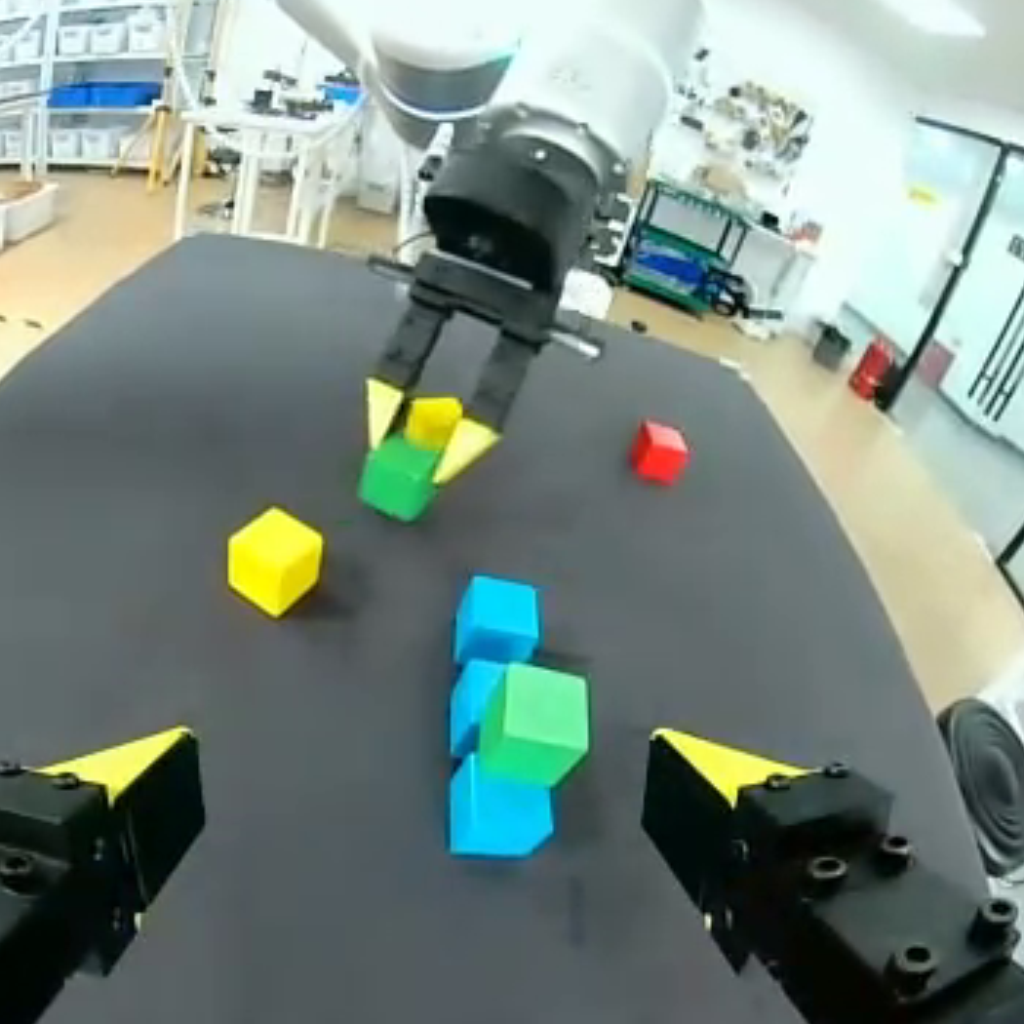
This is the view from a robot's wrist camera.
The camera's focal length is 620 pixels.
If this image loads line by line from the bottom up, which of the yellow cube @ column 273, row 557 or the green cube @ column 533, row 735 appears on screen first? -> the green cube
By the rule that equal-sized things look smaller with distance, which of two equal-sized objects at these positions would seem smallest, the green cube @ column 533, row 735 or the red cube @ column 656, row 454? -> the red cube
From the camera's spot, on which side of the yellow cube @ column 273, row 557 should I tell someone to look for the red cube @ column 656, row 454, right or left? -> right
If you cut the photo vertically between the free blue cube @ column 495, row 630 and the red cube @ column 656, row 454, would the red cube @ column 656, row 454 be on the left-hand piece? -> no
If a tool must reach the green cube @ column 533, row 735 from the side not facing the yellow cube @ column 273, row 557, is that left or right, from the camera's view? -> right
